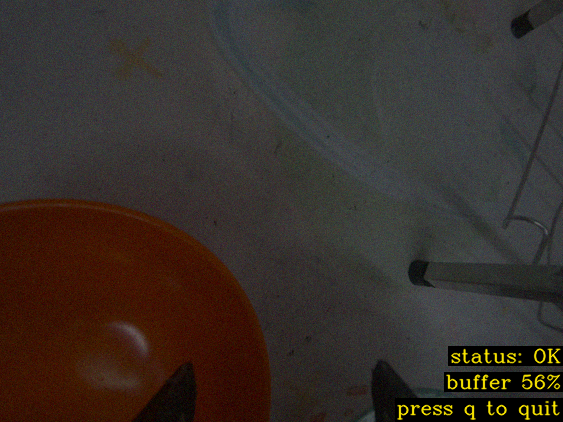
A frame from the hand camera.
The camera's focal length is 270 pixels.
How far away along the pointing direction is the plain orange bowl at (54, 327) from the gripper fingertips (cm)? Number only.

2.0

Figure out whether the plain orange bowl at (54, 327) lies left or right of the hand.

left

